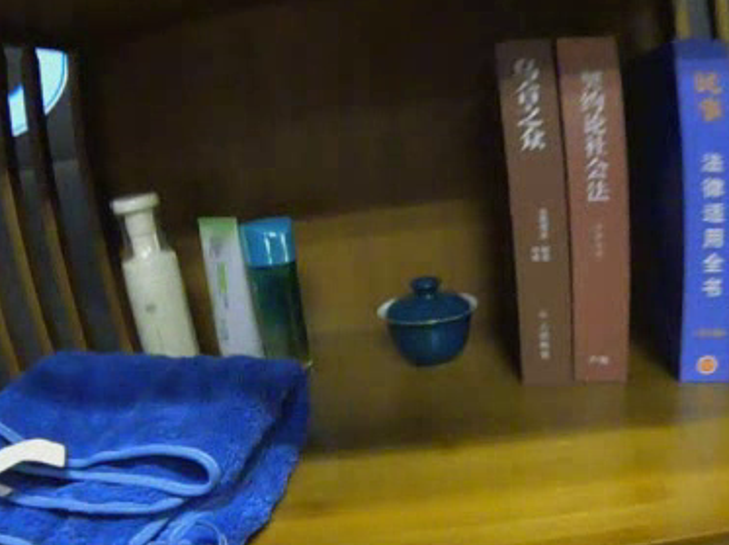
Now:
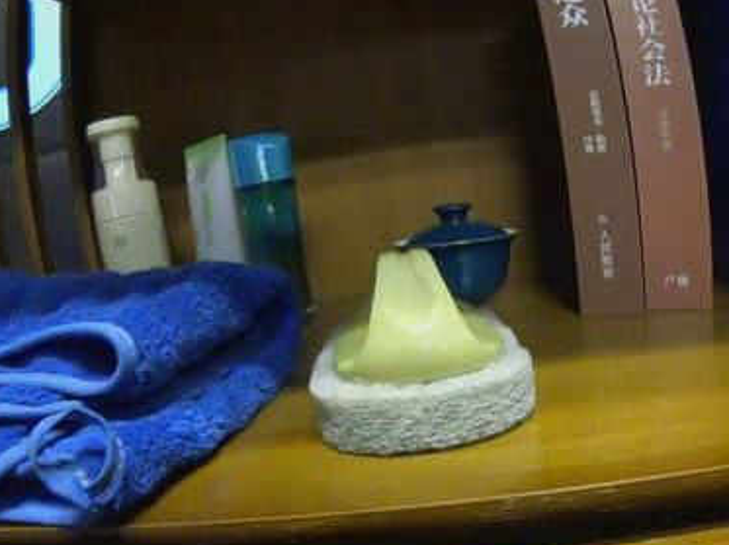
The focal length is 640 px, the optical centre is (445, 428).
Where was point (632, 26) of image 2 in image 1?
[582, 146]
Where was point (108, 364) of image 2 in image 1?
[200, 476]
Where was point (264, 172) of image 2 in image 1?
[271, 254]
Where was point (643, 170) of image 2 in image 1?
[579, 275]
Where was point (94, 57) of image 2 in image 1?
[101, 107]
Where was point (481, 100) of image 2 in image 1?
[452, 163]
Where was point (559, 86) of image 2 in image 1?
[515, 205]
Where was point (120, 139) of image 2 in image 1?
[143, 217]
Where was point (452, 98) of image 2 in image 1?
[427, 164]
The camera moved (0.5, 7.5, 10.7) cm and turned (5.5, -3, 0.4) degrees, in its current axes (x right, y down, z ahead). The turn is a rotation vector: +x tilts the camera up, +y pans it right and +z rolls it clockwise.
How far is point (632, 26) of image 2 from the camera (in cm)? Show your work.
Match in image 1: (582, 146)
Lens distortion: too large to triangulate
Depth by eye ~ 25.6 cm
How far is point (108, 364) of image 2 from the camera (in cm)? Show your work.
Match in image 1: (200, 476)
Lens distortion: too large to triangulate
Depth by eye ~ 17.9 cm
